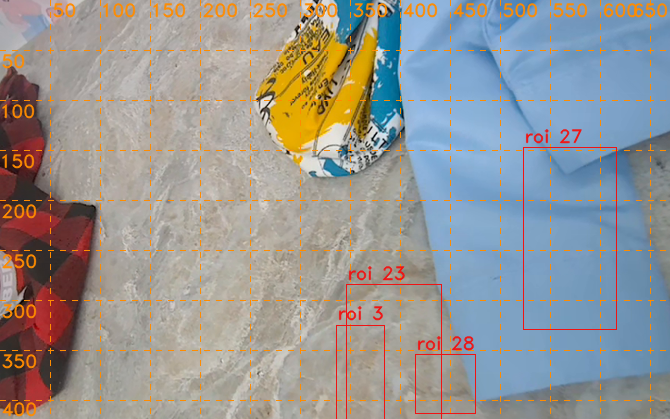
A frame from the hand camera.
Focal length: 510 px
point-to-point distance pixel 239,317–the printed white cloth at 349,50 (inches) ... 7
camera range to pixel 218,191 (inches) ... 16
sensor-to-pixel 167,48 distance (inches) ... 20
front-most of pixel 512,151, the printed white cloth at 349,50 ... pixel 512,151
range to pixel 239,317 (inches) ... 14
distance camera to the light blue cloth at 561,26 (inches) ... 11
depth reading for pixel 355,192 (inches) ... 14
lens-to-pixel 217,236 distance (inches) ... 15
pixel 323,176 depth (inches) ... 14
